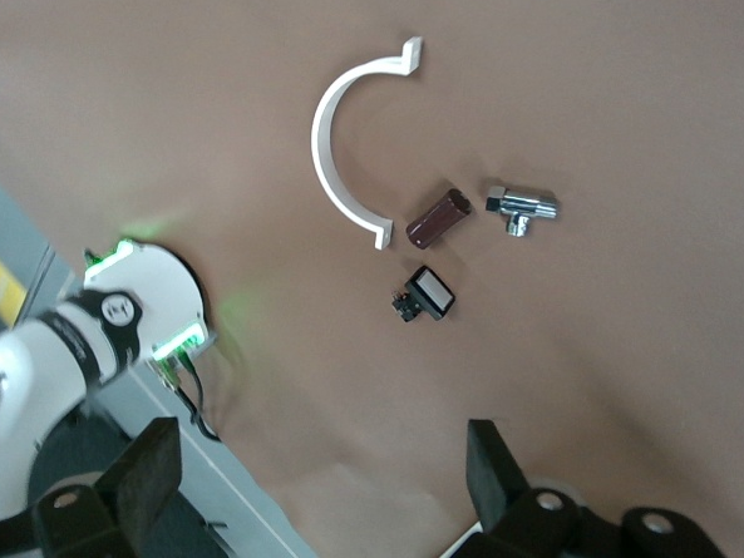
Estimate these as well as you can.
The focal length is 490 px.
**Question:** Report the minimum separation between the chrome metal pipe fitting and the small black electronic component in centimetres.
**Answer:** 9.3

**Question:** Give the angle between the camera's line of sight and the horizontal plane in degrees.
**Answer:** 52

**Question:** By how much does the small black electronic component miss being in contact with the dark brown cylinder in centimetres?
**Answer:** 3.1

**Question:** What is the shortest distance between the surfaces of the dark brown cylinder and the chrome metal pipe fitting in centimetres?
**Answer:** 1.6

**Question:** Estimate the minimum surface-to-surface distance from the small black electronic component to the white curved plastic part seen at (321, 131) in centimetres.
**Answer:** 4.2

